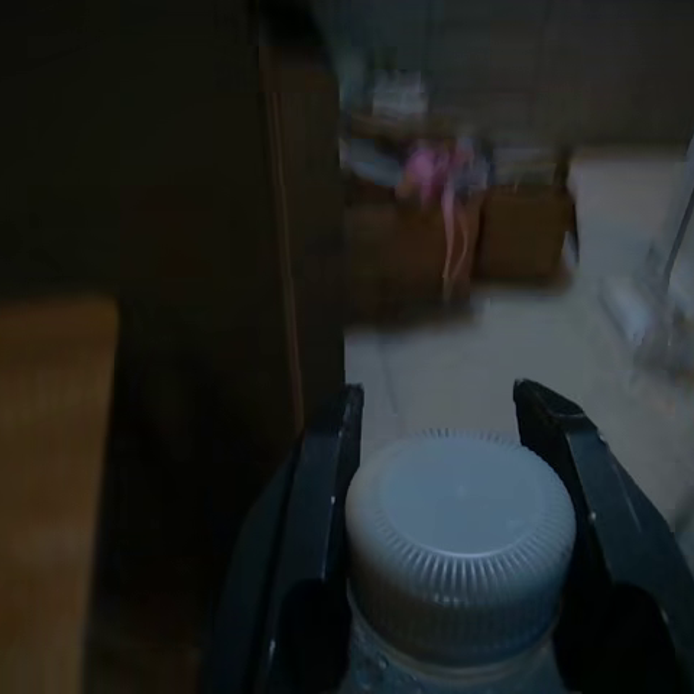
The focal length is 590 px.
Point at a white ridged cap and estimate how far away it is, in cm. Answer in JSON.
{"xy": [460, 519], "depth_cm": 6.9}
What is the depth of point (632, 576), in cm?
6.4
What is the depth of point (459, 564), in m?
0.064
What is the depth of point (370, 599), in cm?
6.7
